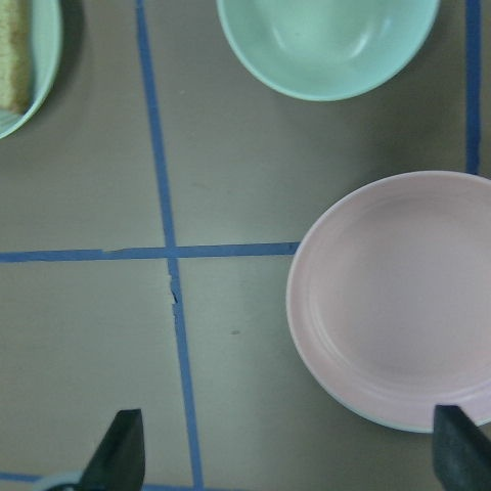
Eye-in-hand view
Q1. How far is the pink plate at (431, 285) from the end effector fingertips? In meters, please.
A1. 0.250 metres

